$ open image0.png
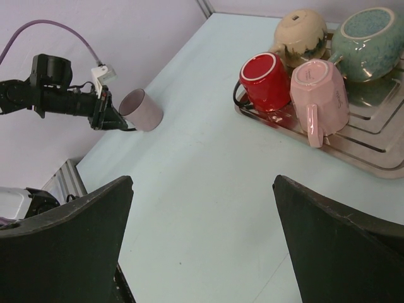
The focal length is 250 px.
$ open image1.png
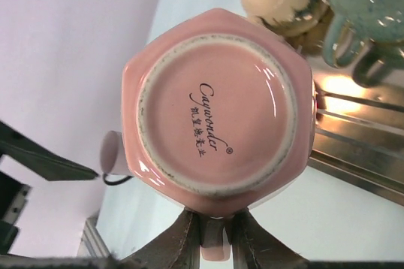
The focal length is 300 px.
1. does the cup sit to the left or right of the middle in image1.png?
right
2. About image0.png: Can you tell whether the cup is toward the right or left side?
right
